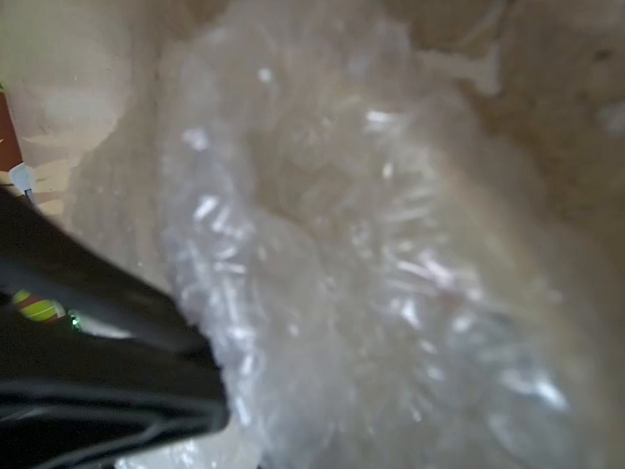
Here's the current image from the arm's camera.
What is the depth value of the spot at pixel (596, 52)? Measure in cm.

~4.2 cm

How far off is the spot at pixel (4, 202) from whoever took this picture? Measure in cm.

~5.9 cm

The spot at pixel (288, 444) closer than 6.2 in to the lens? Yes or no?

yes

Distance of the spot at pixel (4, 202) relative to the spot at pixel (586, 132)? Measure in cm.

~9.5 cm

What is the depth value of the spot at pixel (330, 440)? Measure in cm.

~6.2 cm

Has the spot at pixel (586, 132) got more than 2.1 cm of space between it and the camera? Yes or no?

yes

